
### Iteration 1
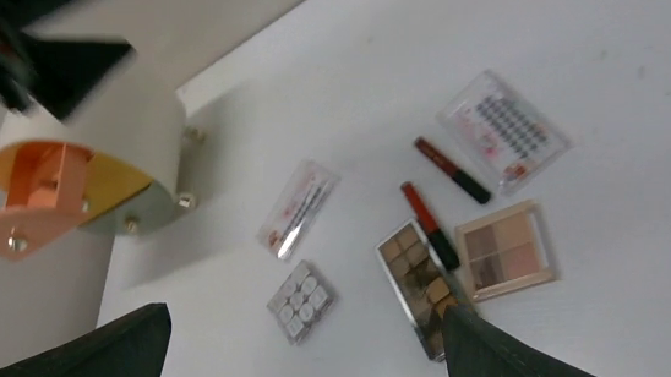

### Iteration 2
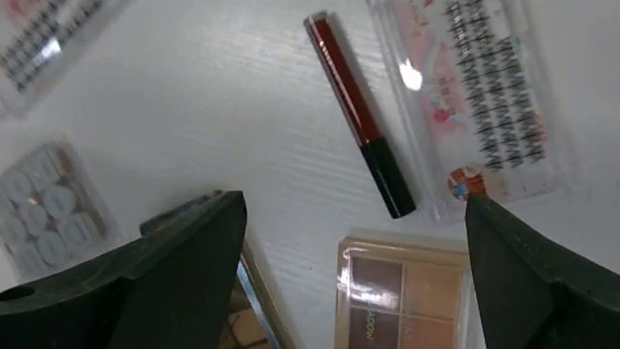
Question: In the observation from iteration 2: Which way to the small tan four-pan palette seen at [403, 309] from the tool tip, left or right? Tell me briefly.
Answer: Right, I think.

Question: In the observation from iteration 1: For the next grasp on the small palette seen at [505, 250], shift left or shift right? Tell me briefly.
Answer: Looks like right.

